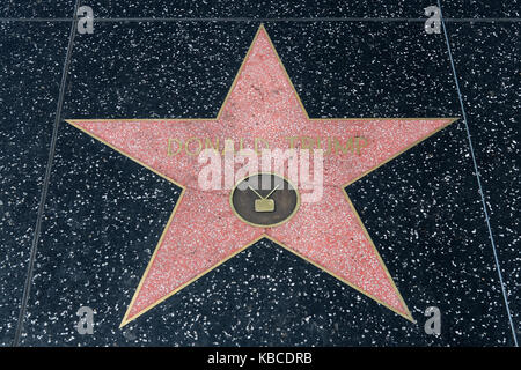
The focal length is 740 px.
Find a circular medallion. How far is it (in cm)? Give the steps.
Location: (264, 200)
Endpoints: (229, 200), (299, 200)
Span in pixels = 299 − 229 = 70 px
True span ≈ 15.0 cm
Depth = focal length × true span ÷ span in pixels = 740 × 15.0 ÷ 70 = 158.6 cm
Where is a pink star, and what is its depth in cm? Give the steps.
Location: (213, 213)
Endpoints: (71, 123), (449, 123)
Span in pixels = 449 − 71 = 378 px
True span ≈ 82.1 cm
Depth = focal length × true span ÷ span in pixels = 740 × 82.1 ÷ 378 = 160.7 cm
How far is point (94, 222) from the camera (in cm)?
158.6
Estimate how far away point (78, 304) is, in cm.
150.5
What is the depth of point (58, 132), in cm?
168.5
